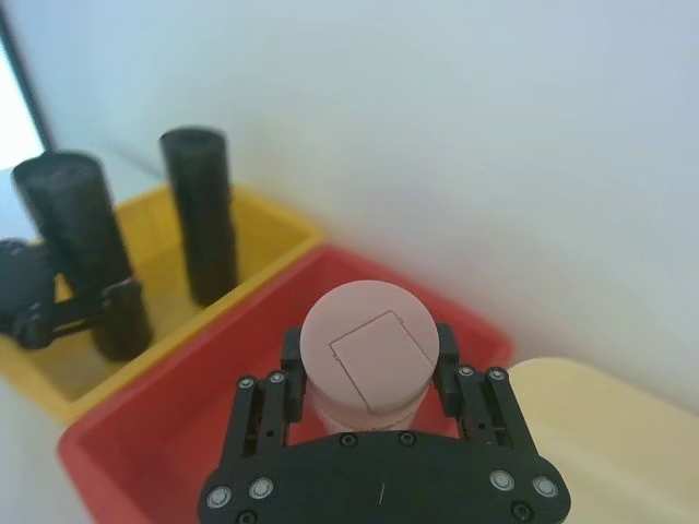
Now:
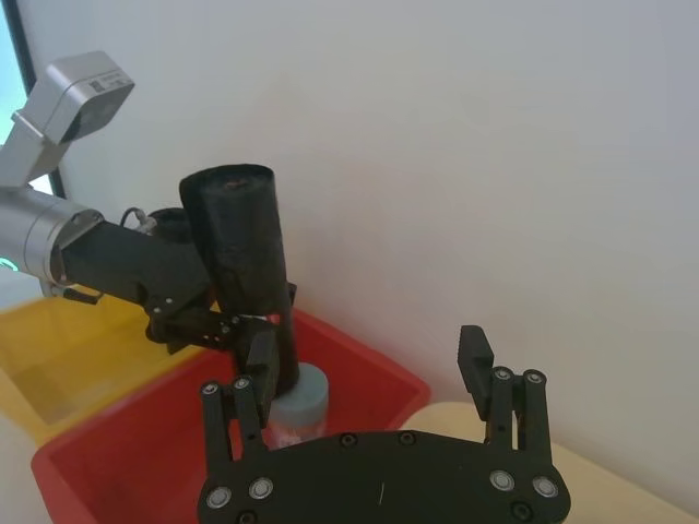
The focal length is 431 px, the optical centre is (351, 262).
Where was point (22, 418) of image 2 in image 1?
[38, 393]
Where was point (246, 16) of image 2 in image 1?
out of view
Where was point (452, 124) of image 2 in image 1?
out of view
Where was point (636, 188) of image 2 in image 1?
out of view
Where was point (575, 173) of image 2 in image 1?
out of view
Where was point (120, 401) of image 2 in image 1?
[154, 368]
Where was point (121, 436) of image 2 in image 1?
[159, 407]
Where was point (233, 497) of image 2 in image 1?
on the gripper
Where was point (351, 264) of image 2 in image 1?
[413, 194]
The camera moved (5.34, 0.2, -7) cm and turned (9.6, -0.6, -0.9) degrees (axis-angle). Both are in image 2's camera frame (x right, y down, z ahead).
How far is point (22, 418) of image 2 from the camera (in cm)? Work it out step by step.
Same point in image 1: (38, 393)
Lens distortion: small
Corrected for the turn = (38, 393) rotated by (-9.6, 0.6, 0.9) degrees = (21, 470)
Disparity in y = 470 - 418 = 52 px
Pixels from centre = 470 - 262 = 208 px
Depth = (focal length * move down - pixels from centre * move ahead) / disparity = (431 * 0.2 - 208 * (-7)) / 52 = (86.2 - (-1456)) / 52 = 1542.2 / 52 = 29.7 cm
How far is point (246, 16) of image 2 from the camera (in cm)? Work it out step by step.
Same point in image 1: out of view, so can't triangulate
Depth by eye ≈ 40.3 cm
